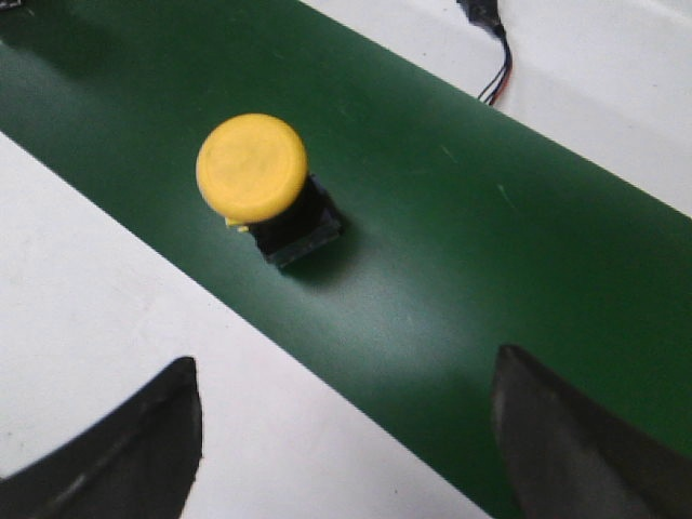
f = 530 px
**Question:** Determine the displacement, expressed in the gripper frame, that brings the fingertips to the yellow button. Give it in centimetres. Format: JSON Positive means right and down and forward.
**Answer:** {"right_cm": -3.0, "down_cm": -3.8, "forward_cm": 7.0}

